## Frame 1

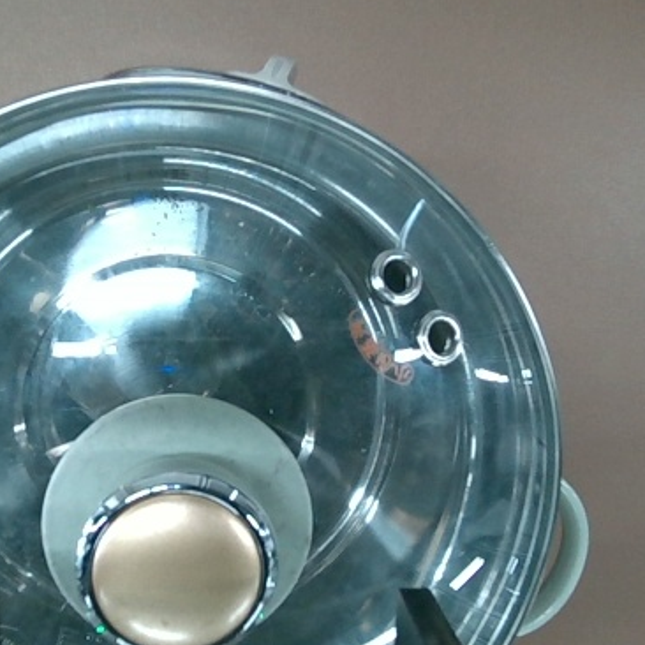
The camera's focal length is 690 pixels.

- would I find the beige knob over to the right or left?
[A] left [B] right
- [A] left
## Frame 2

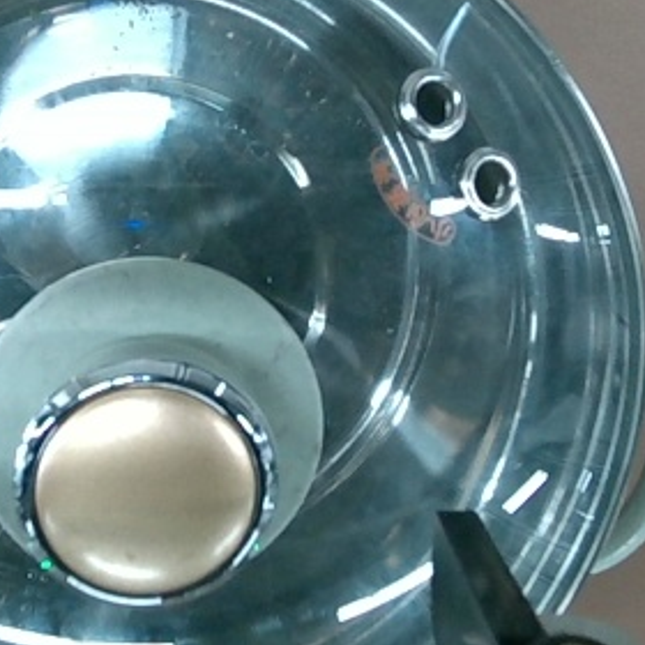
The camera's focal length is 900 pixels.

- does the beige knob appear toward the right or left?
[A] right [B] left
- [B] left
